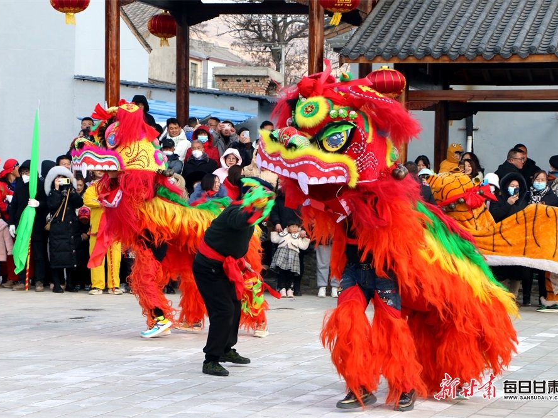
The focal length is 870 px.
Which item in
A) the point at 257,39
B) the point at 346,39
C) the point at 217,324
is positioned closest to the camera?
the point at 217,324

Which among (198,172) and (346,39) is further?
(346,39)

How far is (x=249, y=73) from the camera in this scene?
2528 cm

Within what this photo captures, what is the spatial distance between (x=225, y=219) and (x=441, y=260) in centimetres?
176

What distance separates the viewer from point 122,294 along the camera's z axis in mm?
11412

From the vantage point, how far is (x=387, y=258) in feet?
17.2

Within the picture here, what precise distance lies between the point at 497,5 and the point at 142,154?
6128 millimetres

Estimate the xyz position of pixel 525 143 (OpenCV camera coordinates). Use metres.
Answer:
(4.46, -1.19, 15.73)

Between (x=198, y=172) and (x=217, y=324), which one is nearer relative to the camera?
(x=217, y=324)

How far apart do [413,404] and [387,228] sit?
1090mm

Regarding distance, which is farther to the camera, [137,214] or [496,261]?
[496,261]

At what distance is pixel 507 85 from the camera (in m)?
14.6

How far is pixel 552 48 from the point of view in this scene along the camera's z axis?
10251mm

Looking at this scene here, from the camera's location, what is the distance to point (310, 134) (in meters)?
5.28

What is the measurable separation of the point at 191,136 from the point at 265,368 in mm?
6292

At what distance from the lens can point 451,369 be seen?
5.43 m

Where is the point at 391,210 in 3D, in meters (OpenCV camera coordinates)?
(0.68, 0.01, 5.23)

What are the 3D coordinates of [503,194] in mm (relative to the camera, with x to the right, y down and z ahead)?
(2679, -177, 10397)

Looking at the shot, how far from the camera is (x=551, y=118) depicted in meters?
15.4

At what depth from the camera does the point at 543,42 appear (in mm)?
10485

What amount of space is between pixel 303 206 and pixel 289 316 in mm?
4154

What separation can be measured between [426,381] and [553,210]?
186 inches

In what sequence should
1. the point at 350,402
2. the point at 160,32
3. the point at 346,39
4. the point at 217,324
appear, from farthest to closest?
the point at 346,39 > the point at 160,32 > the point at 217,324 > the point at 350,402
